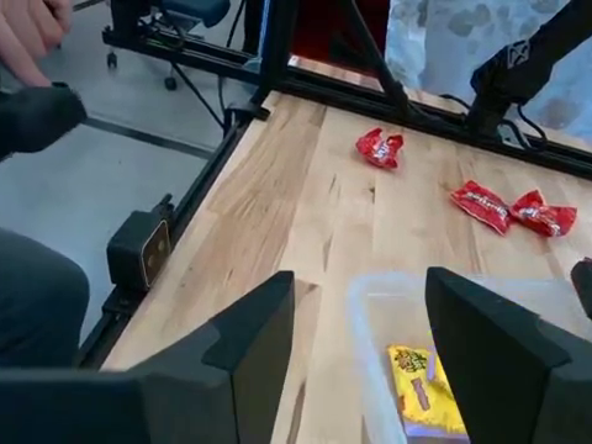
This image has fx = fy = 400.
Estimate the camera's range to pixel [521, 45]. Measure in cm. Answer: Close to 54.4 cm.
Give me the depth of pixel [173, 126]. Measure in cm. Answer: Roughly 200.3 cm.
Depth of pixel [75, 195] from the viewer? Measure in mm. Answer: Roughly 1536 mm.
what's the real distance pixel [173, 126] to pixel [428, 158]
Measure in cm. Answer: Looks like 166.3 cm.
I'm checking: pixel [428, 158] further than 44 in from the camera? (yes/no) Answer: no
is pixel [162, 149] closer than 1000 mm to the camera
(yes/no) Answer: no
